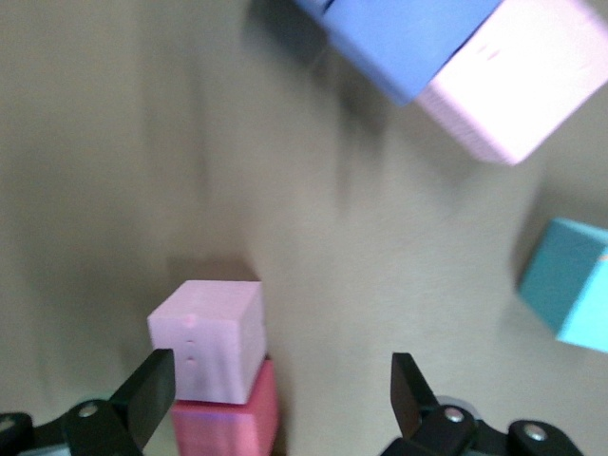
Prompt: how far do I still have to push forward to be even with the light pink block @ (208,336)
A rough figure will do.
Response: Around 0.07 m.

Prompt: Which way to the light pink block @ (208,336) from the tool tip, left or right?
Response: Left.

